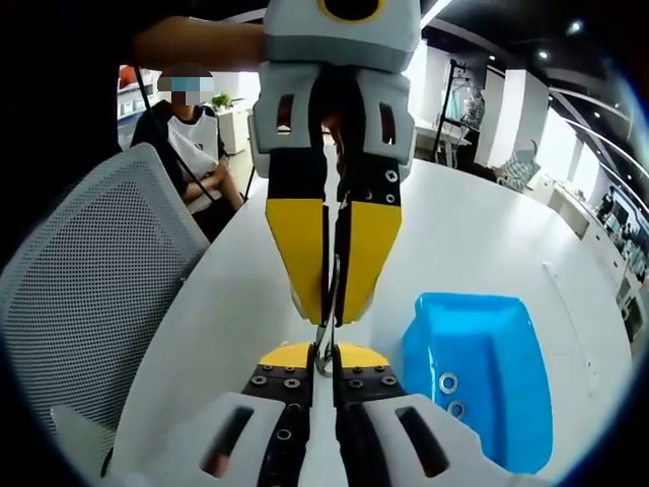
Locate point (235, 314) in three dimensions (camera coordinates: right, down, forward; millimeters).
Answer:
(-81, 59, 175)

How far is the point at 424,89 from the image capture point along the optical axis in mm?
2674

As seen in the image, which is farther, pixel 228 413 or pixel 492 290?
pixel 492 290

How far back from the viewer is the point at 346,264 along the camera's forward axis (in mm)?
76

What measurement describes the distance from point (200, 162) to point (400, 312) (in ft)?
2.330

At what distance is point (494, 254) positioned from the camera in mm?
265

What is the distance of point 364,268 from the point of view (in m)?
0.076

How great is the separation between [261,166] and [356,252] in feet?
0.168

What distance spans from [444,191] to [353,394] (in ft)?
1.591

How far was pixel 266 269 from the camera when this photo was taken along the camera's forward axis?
0.220 m

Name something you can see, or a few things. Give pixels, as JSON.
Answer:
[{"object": "tweezers", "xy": [321, 337]}]

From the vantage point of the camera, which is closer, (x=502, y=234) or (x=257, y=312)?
(x=257, y=312)

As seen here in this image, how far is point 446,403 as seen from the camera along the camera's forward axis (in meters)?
0.116

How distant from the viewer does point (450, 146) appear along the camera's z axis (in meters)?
1.743

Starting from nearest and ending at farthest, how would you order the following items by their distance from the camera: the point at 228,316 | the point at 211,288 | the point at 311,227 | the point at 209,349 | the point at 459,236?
the point at 311,227 → the point at 209,349 → the point at 228,316 → the point at 211,288 → the point at 459,236

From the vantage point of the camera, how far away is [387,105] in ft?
0.277

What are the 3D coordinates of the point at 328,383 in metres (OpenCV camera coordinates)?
(0.001, 0.100, 0.137)
